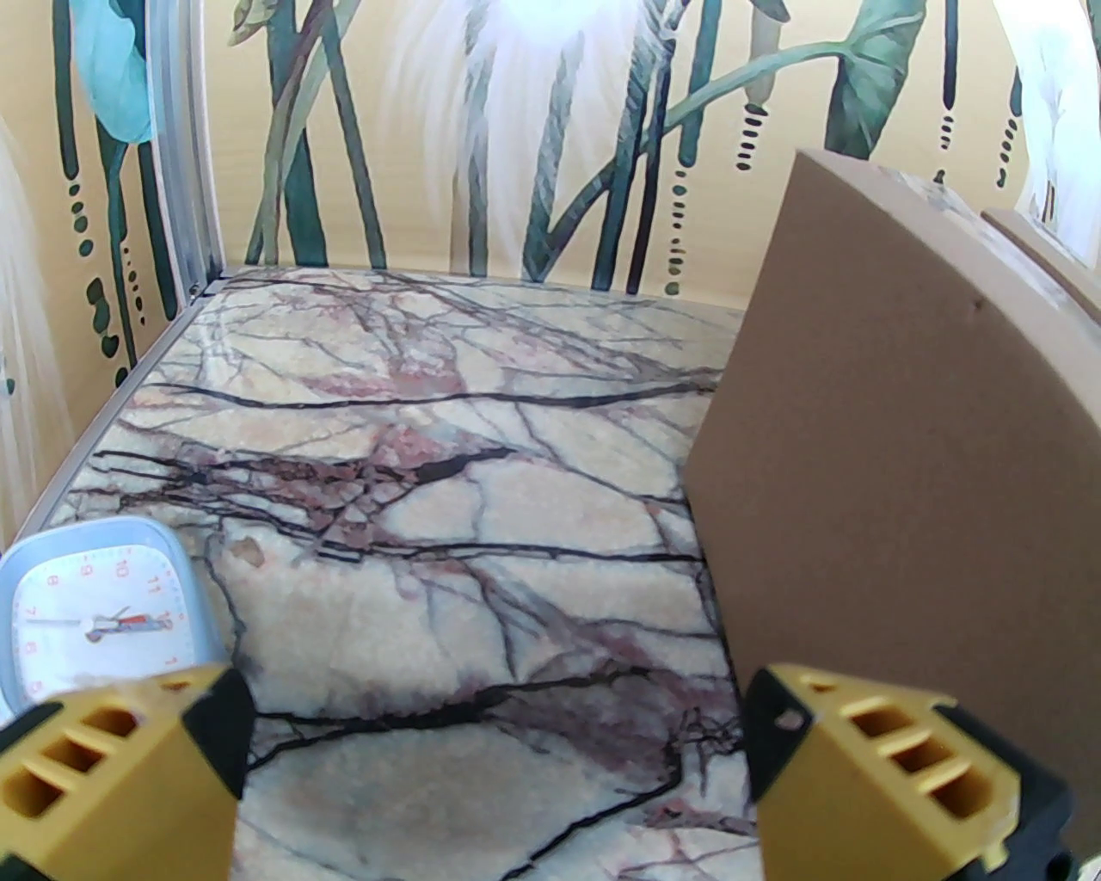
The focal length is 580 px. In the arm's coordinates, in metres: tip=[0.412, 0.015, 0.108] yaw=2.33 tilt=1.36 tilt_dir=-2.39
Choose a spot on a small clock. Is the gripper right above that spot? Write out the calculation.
Small clock: at (84, 611)
Spot straight below the gripper: (464, 801)
Gap right in the picture ≈ -0.137 m
Gap up in the picture ≈ 0.040 m
Picture right, in the arm's axes = (cos(yaw), sin(yaw)) = (cos(2.33), sin(2.33)) = (-0.688, 0.725)
Picture up, in the arm's axes = (-sin(yaw), cos(yaw)) = (-0.725, -0.688)
Move = gap right · picture right + gap up · picture up = -0.137 · (-0.688, 0.725) + 0.040 · (-0.725, -0.688) = (0.065, -0.127) m
Goal = tip + move = (0.412, 0.015) + (0.065, -0.127) = (0.477, -0.112) m
Distance to move = √(0.065² + (-0.127)²) = 0.143 m
Lined up (within 0.02 m)? 0.143 ≥ 0.02, so no
